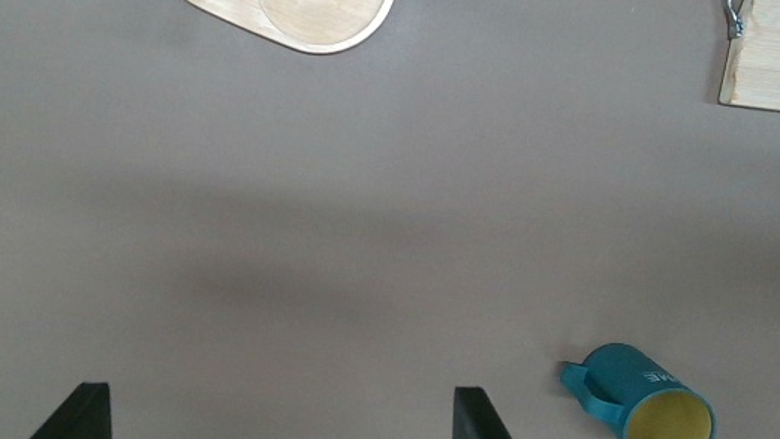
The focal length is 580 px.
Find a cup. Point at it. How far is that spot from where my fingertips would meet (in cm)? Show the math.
Where the fingertips would meet: at (284, 396), depth ≈ 16.4 cm
Cup: at (660, 418), depth ≈ 51.1 cm
Ahead = object depth - fingertip depth = 51.1 - 16.4 = 34.7 cm
Right of the fingertips ≈ 31.3 cm
Down from the fingertips ≈ 15.2 cm
Distance = sqrt(ahead^2 + right^2 + down^2) = sqrt(34.7^2 + 31.3^2 + 15.2^2) = 49.1 cm
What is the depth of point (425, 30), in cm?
52.8
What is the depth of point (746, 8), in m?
0.52
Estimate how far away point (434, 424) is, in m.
0.59
